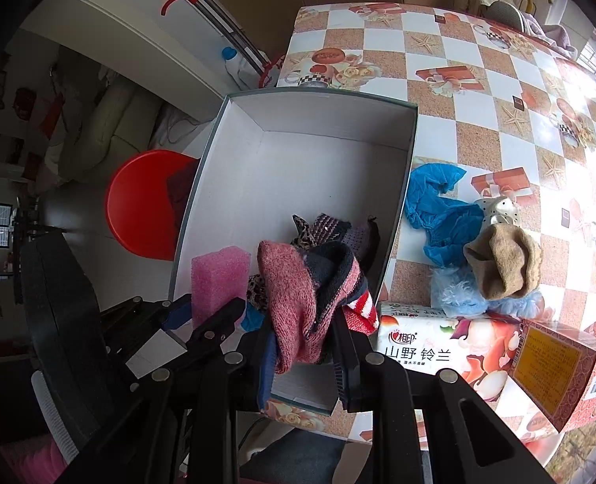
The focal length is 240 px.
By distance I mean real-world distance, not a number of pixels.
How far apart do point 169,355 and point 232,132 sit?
124.6 cm

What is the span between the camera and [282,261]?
4.44 inches

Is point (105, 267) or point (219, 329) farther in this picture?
point (105, 267)

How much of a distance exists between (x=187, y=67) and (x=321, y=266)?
0.956 meters

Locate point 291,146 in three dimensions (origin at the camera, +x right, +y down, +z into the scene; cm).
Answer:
(-0.9, -12.7, 30.5)

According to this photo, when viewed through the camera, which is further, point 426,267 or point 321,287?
point 426,267

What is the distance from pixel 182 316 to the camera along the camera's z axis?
0.164 meters

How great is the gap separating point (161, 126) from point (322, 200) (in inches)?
56.67

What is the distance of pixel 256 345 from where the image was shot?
0.086 metres

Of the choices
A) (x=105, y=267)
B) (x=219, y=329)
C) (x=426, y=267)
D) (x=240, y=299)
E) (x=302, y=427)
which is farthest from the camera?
(x=105, y=267)

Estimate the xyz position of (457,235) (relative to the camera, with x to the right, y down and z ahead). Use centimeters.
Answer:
(16.4, -0.8, 21.2)

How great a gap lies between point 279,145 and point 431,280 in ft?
0.830

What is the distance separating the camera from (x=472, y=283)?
17.7 cm

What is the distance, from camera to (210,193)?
261 millimetres

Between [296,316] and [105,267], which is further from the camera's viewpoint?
[105,267]

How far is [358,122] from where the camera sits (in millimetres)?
231

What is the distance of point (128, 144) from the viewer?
88.7 cm

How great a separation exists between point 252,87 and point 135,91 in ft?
1.992

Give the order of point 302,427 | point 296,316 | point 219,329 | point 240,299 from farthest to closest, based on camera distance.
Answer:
point 302,427, point 240,299, point 219,329, point 296,316

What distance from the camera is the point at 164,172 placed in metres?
0.596

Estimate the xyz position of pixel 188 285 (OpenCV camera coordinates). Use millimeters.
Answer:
(-128, 49, 260)

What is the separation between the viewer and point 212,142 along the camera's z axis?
236 millimetres

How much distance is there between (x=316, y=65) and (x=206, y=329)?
1.248 ft
